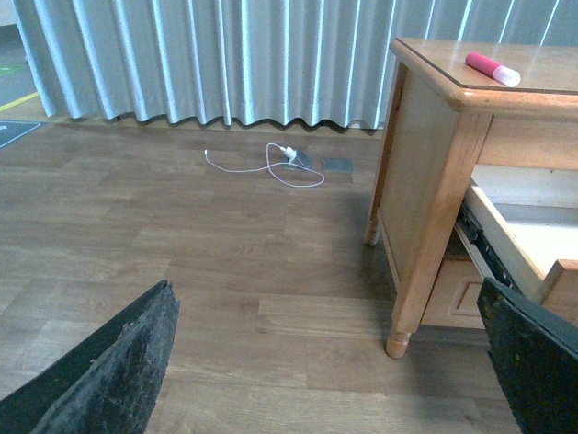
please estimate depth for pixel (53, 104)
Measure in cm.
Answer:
167.7 cm.
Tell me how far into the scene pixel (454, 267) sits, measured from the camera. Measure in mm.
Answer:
546 mm.
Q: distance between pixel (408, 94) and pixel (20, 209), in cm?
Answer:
112.9 cm.
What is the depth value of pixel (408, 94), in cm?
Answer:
67.5 cm.
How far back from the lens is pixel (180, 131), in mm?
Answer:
1671 mm.
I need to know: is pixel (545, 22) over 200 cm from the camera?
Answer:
No.
